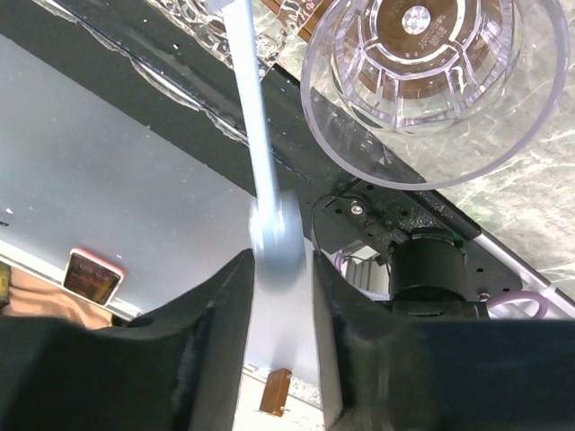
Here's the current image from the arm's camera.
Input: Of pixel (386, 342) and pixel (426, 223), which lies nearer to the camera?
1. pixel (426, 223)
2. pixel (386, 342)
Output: 2
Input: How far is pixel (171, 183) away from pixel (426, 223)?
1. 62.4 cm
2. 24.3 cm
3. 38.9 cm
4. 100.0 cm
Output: 2
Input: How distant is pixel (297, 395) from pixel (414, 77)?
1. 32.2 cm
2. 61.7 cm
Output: 2
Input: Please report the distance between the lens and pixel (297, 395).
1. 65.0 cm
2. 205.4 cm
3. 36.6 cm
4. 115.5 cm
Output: 1
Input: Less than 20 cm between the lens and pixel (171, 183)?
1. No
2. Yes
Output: 1
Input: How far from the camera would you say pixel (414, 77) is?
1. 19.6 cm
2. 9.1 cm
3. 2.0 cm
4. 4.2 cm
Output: 1
